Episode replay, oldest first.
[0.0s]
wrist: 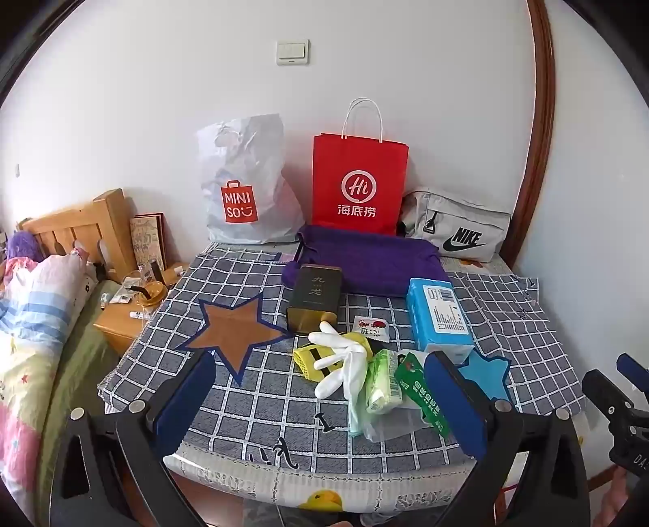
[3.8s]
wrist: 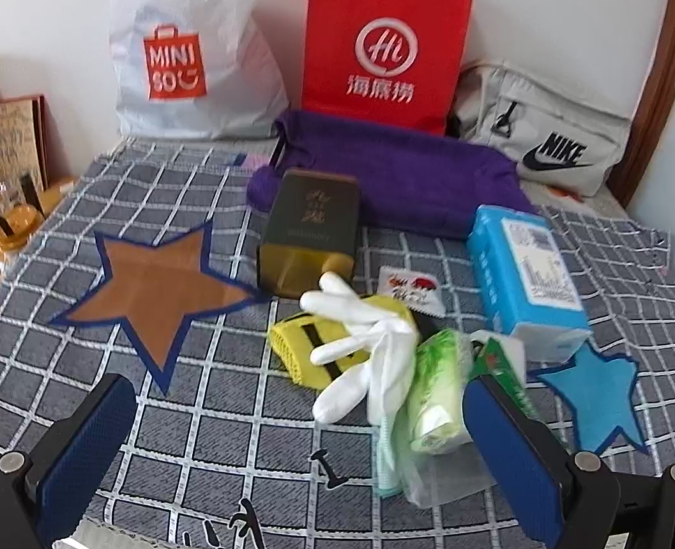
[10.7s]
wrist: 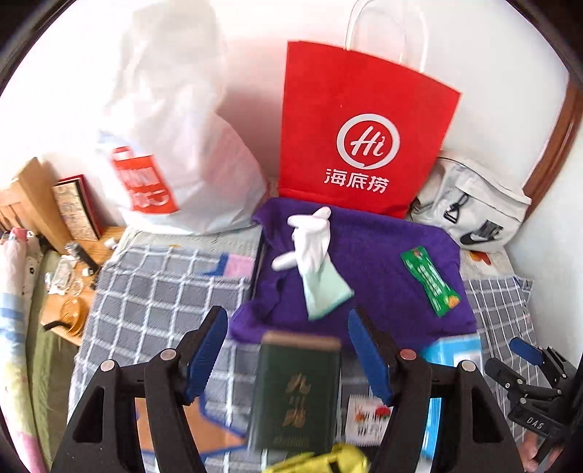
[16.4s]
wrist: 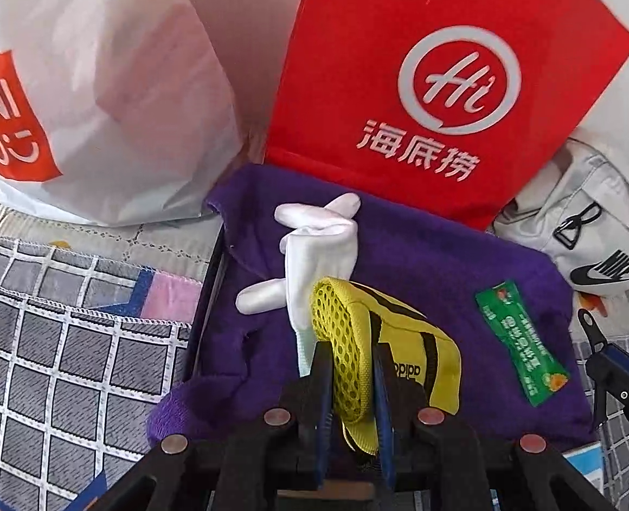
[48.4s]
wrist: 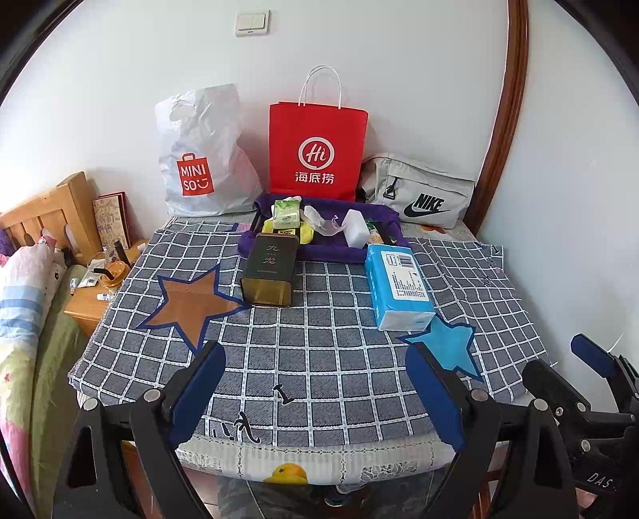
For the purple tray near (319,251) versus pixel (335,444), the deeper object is the purple tray near (319,251).
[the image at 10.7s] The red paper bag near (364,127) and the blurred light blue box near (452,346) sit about 29.2 centimeters from each other.
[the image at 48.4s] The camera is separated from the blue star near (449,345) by 35.7 centimeters.
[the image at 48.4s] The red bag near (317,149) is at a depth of 52.5 centimeters.
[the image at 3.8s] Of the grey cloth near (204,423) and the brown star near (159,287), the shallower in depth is the grey cloth.
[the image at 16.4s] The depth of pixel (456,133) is 21.6 centimeters.
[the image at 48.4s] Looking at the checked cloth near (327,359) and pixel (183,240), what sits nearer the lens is the checked cloth near (327,359).
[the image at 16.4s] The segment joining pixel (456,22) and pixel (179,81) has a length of 16.4 centimeters.
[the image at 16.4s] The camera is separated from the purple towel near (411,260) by 28.7 centimeters.
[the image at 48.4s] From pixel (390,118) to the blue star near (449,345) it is 60.8 centimeters.
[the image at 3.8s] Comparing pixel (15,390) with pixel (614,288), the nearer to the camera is pixel (15,390).
